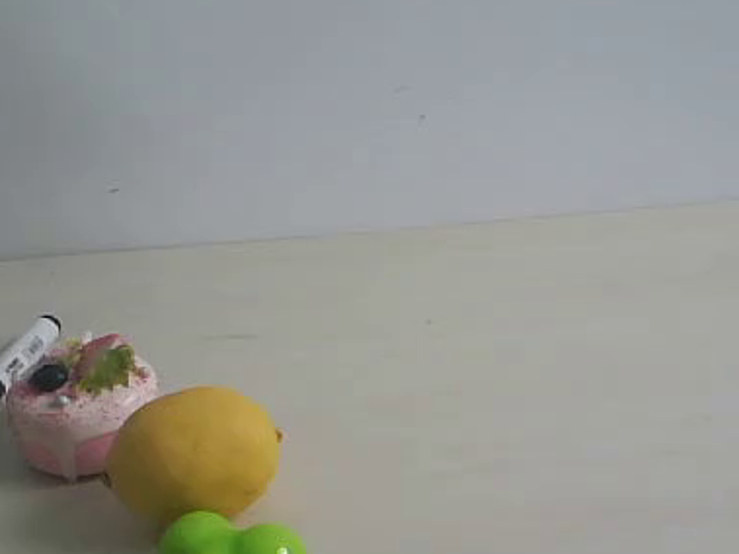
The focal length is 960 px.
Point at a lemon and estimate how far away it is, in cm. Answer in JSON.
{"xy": [199, 447], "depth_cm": 38.2}
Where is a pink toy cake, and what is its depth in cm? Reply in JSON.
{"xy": [69, 408], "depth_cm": 42.8}
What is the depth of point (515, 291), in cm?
59.8
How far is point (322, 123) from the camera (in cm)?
63.6
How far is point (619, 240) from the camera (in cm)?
65.9
